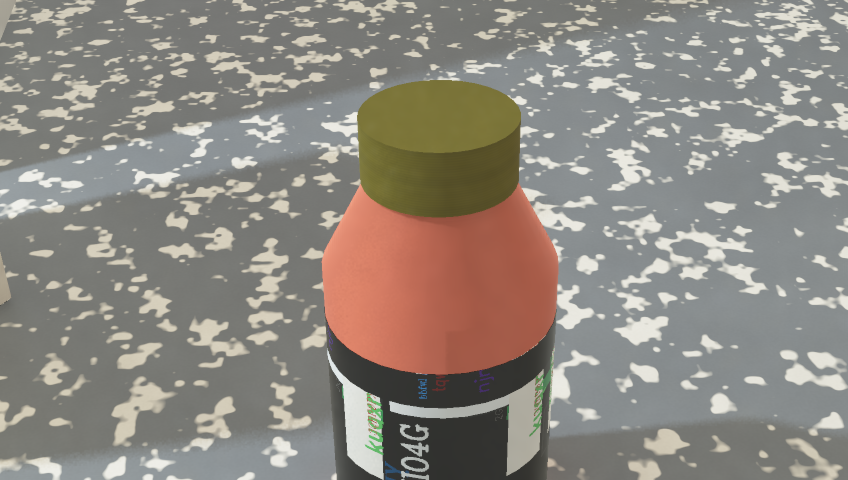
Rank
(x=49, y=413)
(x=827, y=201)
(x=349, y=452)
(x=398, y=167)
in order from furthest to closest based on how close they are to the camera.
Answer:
1. (x=827, y=201)
2. (x=49, y=413)
3. (x=349, y=452)
4. (x=398, y=167)

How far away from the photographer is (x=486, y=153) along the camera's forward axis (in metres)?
0.204

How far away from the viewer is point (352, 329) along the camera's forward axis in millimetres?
220

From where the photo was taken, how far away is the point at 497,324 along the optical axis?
21.4cm

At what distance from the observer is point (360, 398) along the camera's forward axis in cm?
22.8

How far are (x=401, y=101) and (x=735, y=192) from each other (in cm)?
20.7

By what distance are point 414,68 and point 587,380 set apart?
0.684ft

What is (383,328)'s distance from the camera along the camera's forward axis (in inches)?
8.44

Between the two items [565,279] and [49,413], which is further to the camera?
[565,279]

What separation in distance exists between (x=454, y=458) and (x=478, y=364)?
0.023 m

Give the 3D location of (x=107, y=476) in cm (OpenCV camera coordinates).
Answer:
(-7.6, 5.7, 28.3)

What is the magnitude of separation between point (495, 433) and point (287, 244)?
157mm

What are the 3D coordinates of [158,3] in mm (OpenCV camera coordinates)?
(-125, -111, 550)

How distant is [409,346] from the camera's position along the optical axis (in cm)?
21.4

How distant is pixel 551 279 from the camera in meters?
0.223

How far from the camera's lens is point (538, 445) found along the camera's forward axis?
0.791 ft

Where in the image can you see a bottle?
[440,295]

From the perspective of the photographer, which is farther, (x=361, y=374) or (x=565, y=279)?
(x=565, y=279)
